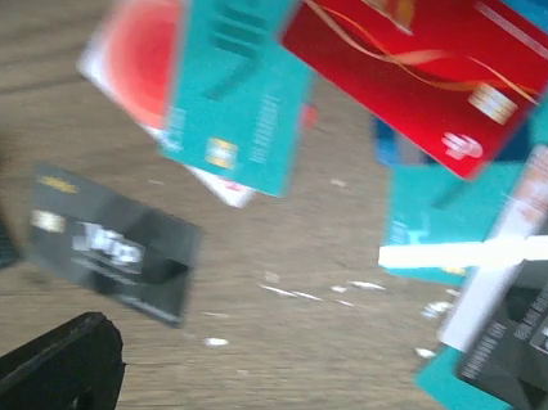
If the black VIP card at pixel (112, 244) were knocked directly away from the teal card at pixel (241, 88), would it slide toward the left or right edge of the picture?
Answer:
left
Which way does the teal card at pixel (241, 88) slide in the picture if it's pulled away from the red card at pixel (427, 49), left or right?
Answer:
left
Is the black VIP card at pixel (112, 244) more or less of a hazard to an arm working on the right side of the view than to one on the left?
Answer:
less
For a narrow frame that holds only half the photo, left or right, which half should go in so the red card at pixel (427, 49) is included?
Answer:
right
